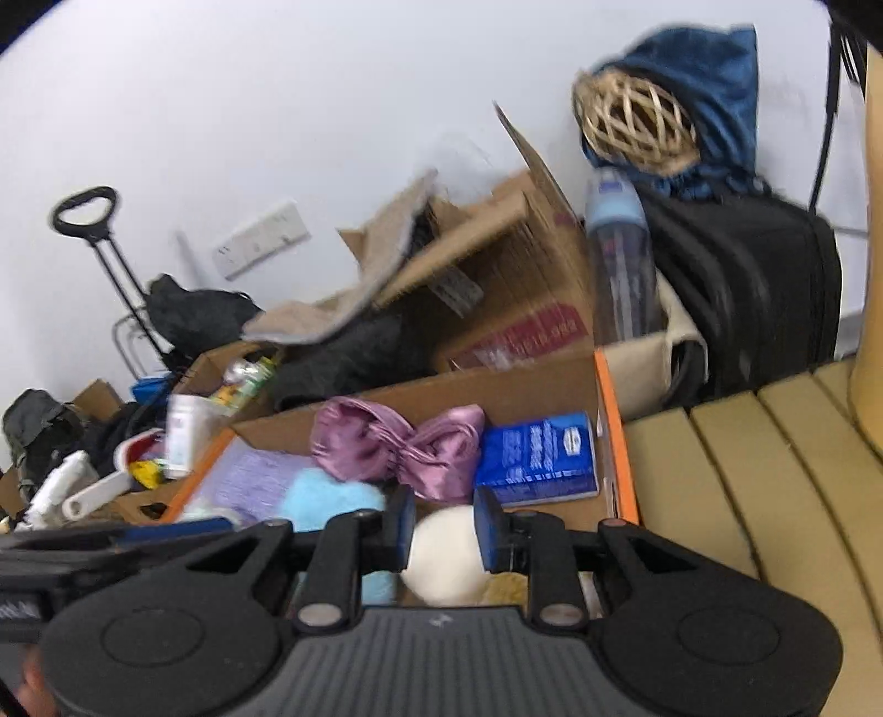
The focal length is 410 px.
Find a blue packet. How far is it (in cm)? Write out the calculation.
Position in the image: (537, 454)
Endpoints: (478, 467), (594, 453)
Span in the image = sqrt((594 - 478)**2 + (467 - 453)**2) = 117 px
Physical span ~ 7.2 cm
Depth = focal length * physical span / span in the image = 410 * 7.2 / 117 = 25.2 cm
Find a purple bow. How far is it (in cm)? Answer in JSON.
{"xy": [398, 442], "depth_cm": 27.1}
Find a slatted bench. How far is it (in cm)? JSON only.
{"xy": [733, 475], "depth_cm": 19.8}
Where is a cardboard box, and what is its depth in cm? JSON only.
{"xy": [557, 380], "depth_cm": 25.2}
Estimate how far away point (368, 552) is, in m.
0.09
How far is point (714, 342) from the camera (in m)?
0.26
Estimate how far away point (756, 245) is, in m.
0.34
